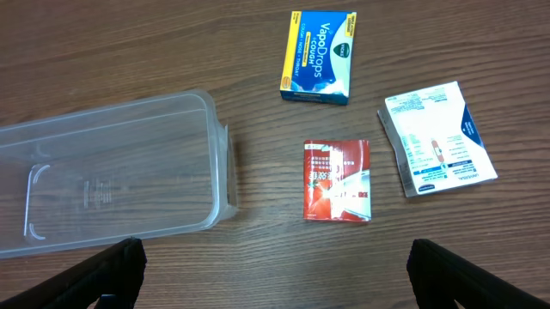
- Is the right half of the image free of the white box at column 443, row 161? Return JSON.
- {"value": "no"}
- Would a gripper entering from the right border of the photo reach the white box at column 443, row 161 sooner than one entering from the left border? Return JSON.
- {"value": "yes"}
